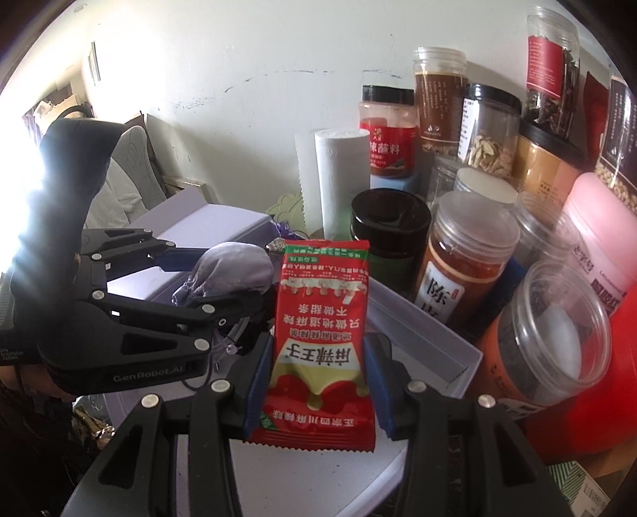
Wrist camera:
What's the 3D distance the red snack packet at (322, 338) to the surface at (200, 199)? Report lengths in millimeters.
It comes to 379 mm.
Camera-wise, the surface at (335, 284) or the surface at (362, 144), which is closer?
Closer: the surface at (335, 284)
In this picture, how far from the camera is the red snack packet at (322, 338)? Report lengths in millimeters.
120 mm, roughly.
How far is the surface at (123, 380) from the surface at (176, 169)? Report lengths in millimeters.
approx 911 mm
